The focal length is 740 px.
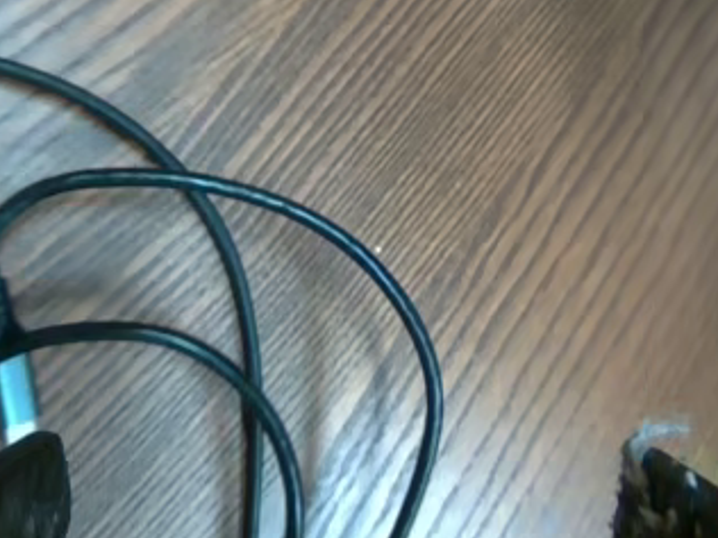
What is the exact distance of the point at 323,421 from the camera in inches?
8.81

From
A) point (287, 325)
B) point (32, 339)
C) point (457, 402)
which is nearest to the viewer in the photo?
point (32, 339)

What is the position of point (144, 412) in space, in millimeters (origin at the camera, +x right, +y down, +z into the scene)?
(-58, 38, 200)

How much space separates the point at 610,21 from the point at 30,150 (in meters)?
0.206

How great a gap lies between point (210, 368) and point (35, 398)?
46 mm

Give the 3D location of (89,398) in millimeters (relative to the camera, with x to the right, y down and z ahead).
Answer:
(-70, 33, 194)

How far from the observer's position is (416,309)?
236mm

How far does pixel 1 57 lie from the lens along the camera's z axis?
17.8 centimetres

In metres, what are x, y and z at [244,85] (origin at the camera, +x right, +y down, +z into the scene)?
(-0.033, -0.053, 0.209)

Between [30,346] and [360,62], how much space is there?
12.4 cm

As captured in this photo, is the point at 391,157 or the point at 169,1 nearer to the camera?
the point at 169,1

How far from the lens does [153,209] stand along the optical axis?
0.652 ft

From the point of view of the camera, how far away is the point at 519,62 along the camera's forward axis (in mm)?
252

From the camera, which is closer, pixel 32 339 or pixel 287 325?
pixel 32 339

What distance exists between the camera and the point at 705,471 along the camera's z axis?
0.299 m

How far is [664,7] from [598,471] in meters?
0.179

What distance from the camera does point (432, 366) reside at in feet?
0.726

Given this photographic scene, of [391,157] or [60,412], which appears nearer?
[60,412]

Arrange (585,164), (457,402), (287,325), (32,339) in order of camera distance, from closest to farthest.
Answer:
(32,339)
(287,325)
(457,402)
(585,164)

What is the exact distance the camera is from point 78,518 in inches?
7.62

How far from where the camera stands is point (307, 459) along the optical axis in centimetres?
22.2

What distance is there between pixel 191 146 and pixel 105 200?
28 millimetres

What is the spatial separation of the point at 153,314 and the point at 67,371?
26mm
